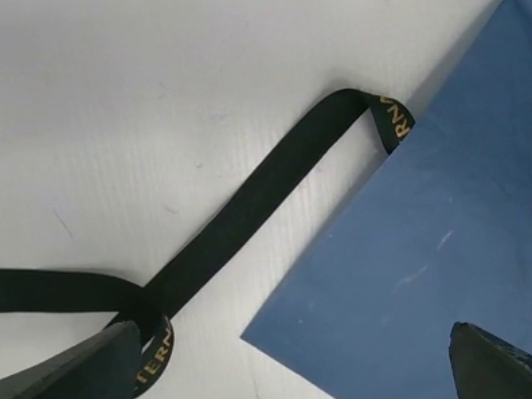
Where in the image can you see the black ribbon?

(242, 214)

